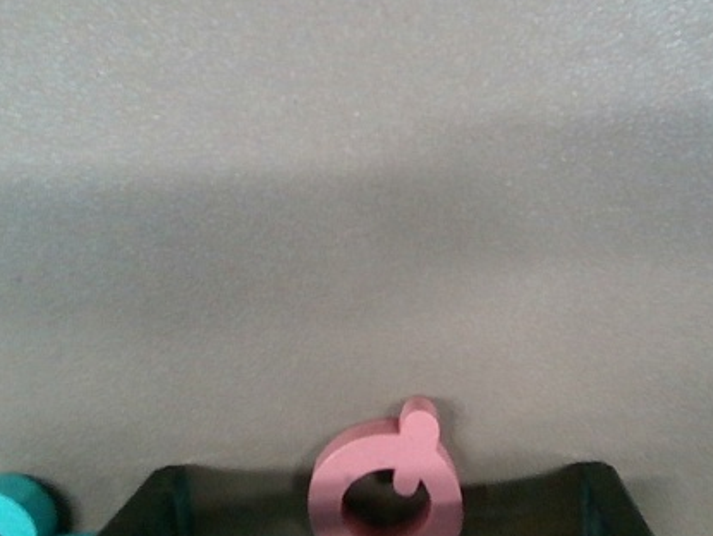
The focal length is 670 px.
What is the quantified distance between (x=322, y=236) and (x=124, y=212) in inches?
1.60

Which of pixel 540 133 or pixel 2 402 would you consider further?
pixel 2 402

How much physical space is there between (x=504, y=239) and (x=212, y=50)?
0.226 ft

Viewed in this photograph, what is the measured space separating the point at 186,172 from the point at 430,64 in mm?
54

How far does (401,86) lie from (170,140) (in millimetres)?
47

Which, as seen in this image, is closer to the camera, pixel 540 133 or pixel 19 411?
pixel 540 133

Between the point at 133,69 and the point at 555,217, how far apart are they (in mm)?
89

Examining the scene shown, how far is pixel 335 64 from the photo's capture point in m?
0.130

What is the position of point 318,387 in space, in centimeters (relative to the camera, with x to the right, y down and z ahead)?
(-0.8, 2.5, 14.4)

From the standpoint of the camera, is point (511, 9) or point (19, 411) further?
point (19, 411)

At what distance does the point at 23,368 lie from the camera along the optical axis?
0.151 metres

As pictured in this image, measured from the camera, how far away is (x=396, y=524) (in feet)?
0.483

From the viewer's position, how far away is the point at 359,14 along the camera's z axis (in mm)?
127

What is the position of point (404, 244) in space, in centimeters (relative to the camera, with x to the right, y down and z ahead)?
(1.0, -0.5, 13.6)

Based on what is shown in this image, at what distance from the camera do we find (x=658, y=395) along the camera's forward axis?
136mm

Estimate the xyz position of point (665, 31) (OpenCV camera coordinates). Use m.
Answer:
(0.060, -0.046, 0.121)

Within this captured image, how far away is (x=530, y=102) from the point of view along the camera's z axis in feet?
0.416

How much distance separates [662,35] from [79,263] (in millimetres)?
126

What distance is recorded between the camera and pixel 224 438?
0.149 metres

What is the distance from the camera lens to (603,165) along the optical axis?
12.8 cm

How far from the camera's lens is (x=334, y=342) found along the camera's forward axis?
142 mm
